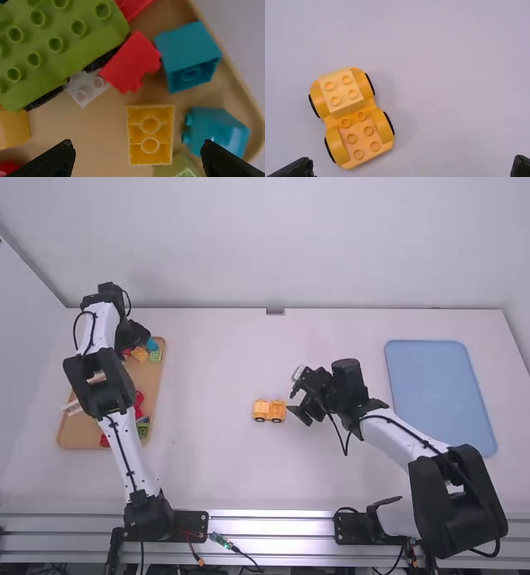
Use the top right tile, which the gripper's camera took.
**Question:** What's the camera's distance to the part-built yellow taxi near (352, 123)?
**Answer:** Around 19 centimeters.

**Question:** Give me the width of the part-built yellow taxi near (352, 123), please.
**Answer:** Somewhere near 5 centimeters.

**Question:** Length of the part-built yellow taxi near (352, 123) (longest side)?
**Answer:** Best guess, 9 centimeters.

